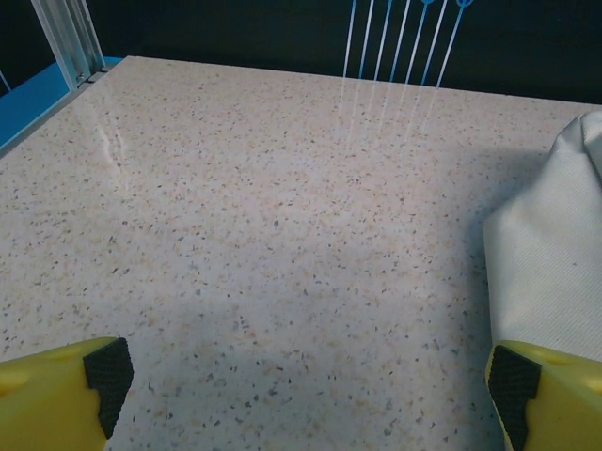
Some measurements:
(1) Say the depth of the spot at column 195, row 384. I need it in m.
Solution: Approximately 0.168 m
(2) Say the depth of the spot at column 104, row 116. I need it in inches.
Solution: Approximately 13.0 in
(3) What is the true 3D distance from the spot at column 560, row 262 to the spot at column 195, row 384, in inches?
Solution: Approximately 7.2 in
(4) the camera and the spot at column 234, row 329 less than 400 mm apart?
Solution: Yes
